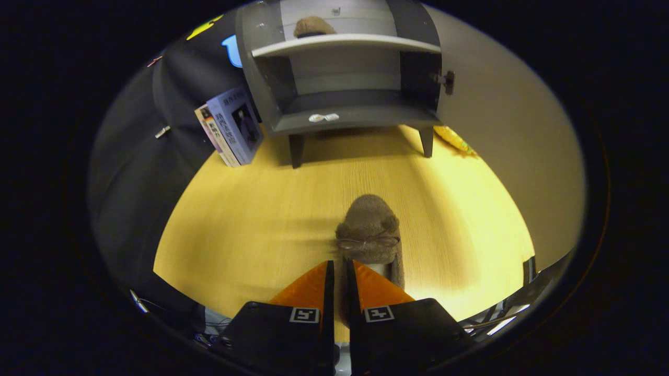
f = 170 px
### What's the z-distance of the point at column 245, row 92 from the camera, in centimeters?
About 37.9cm from the camera.

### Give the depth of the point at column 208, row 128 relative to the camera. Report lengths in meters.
Its depth is about 0.318m.

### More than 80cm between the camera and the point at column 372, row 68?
No

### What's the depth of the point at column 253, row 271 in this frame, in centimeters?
Looks like 24.3cm.

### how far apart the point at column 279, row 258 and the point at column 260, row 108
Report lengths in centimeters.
It's about 30.7cm.

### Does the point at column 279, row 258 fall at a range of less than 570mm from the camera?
Yes

